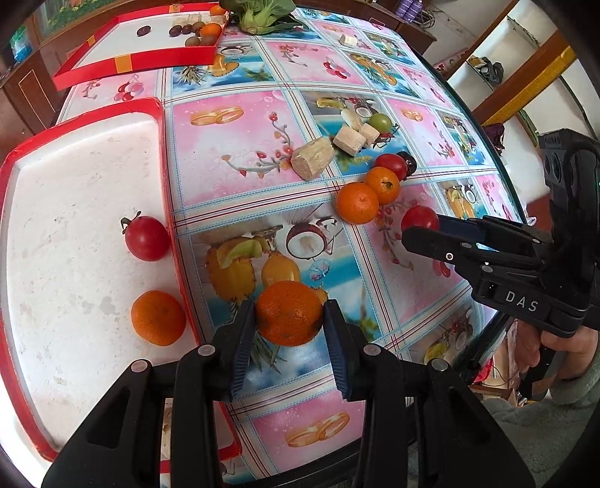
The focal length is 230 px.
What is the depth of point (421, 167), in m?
0.25
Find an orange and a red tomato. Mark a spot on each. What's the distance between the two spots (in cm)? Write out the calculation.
Orange: pixel (288, 307), depth: about 10.6 cm
Red tomato: pixel (146, 236), depth: about 12.8 cm
Offset across the image: about 9.7 cm
Depth offset = 12.8 - 10.6 = 2.2 cm
Straight-line distance = sqrt(offset across the image^2 + depth offset^2) = sqrt(9.7^2 + 2.2^2) = 9.9 cm
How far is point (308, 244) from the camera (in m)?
0.18
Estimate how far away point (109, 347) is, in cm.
11.6
